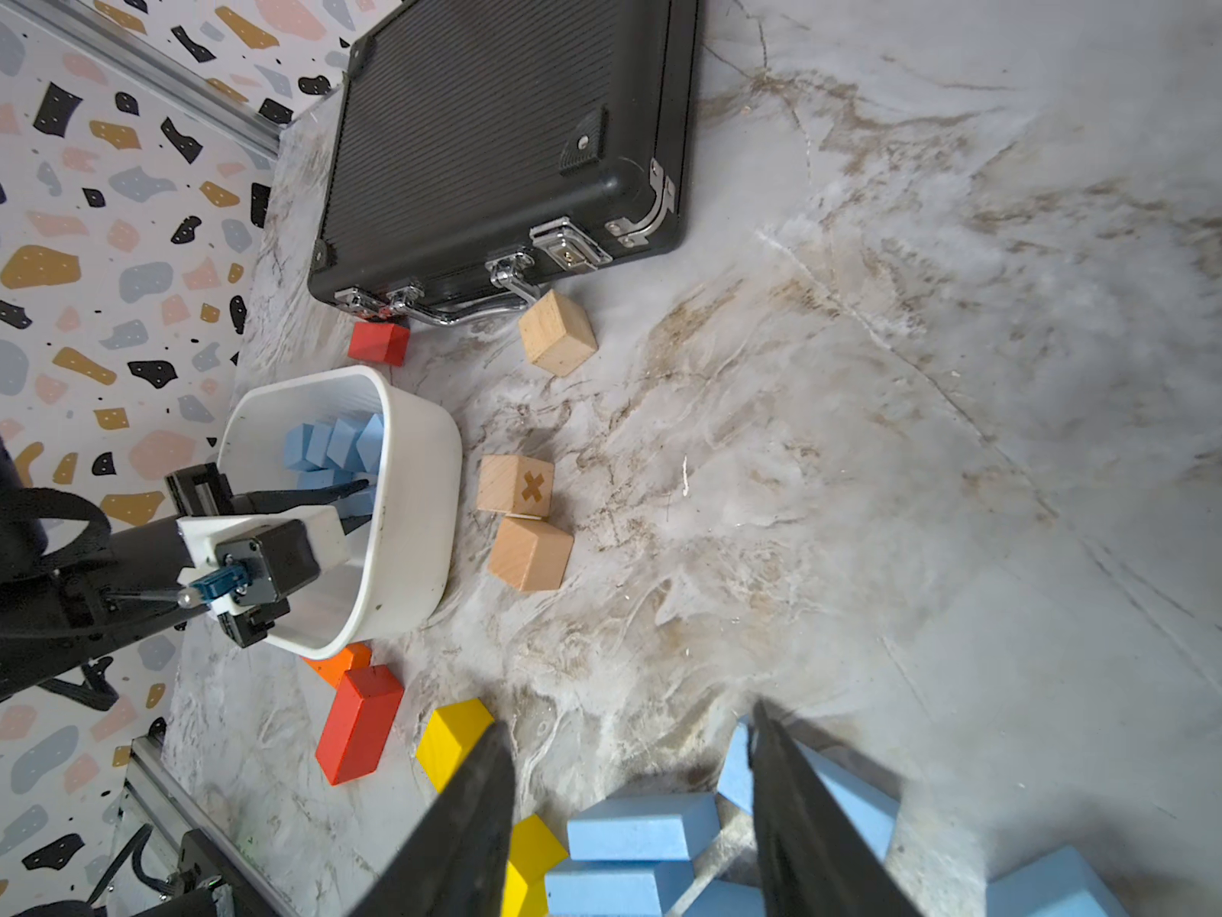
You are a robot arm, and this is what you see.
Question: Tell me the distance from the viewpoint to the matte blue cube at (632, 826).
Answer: 8.3 in.

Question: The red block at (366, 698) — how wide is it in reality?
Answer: 1.5 in.

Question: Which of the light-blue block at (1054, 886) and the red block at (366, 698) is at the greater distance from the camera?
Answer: The red block.

